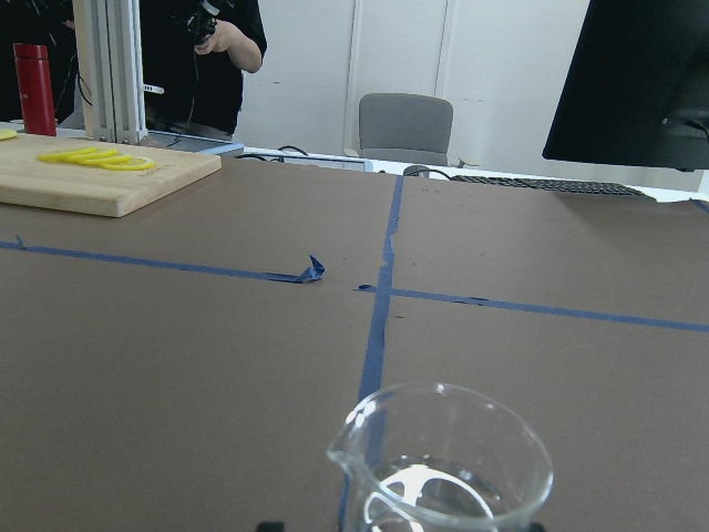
<question>Okay, pixel (222, 457) versus pixel (392, 64): which one's closer to the camera?
Options: pixel (392, 64) | pixel (222, 457)</question>
<answer>pixel (222, 457)</answer>
<question>checking depth order, pixel (355, 113) or pixel (19, 73) nearer the camera?
Options: pixel (19, 73) | pixel (355, 113)</question>
<answer>pixel (19, 73)</answer>
<question>What distance is pixel (280, 64) from the camera at?
Options: 5.58m | 3.72m | 1.65m | 2.48m</question>
<answer>2.48m</answer>
<question>Tell me how far into the scene pixel (430, 38) sits, measured from the camera.
Options: 1.22m | 4.68m | 2.39m</question>
<answer>2.39m</answer>
<question>From pixel (19, 73), how far is pixel (355, 113)?
Options: 1.62m | 0.96m | 0.34m | 0.57m</question>
<answer>1.62m</answer>
<question>What distance is pixel (322, 51) from the camera at?
Options: 0.61m | 4.90m | 2.44m | 1.22m</question>
<answer>2.44m</answer>
<question>Work out how far pixel (222, 457) is from pixel (322, 51).
Options: 2.50m | 4.92m | 9.71m | 19.17m</question>
<answer>2.50m</answer>
